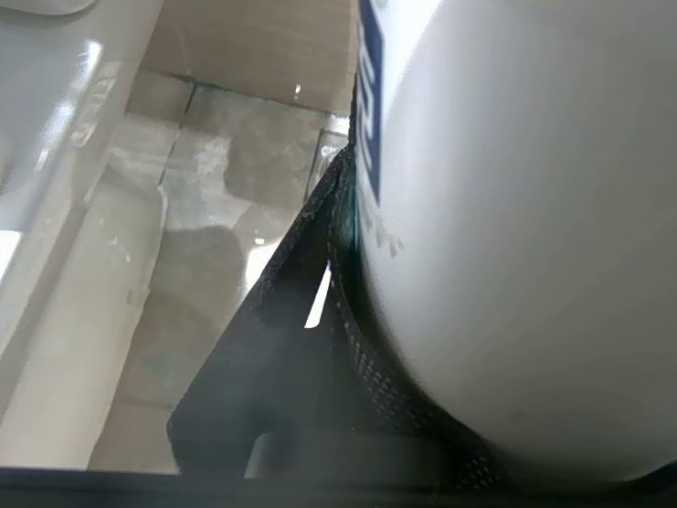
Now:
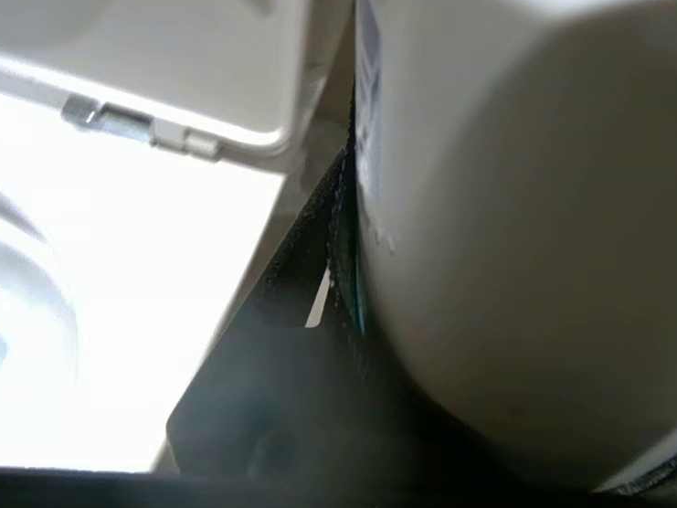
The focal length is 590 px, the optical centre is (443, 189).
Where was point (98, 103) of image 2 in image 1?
out of view
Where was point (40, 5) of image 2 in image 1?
out of view
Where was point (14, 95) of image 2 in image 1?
out of view
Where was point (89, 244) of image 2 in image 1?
out of view
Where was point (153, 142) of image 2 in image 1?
out of view
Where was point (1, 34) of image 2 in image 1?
out of view
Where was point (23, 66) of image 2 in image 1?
out of view
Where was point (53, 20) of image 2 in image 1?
out of view
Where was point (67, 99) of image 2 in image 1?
out of view
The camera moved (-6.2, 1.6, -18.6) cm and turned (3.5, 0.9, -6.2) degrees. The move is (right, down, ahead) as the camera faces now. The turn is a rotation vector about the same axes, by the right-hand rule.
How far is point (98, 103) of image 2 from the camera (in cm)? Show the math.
In image 1: out of view, so can't triangulate
Depth by eye: about 36.8 cm
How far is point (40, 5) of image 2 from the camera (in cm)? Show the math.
In image 1: out of view, so can't triangulate
Depth by eye: about 30.9 cm
